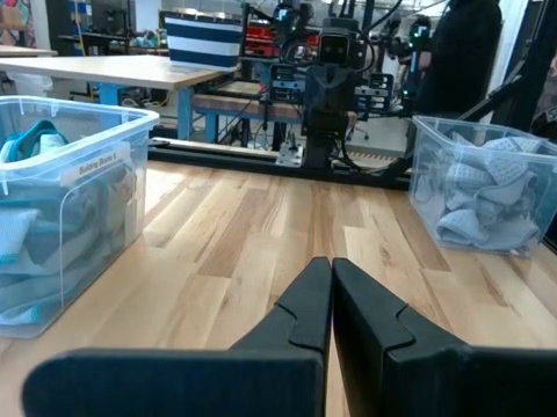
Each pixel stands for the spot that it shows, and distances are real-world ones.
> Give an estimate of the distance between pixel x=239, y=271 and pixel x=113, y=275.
13.0 cm
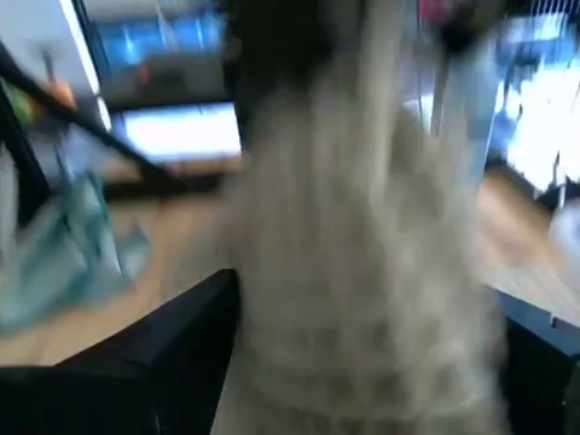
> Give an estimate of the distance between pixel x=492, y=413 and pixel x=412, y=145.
5.3 cm
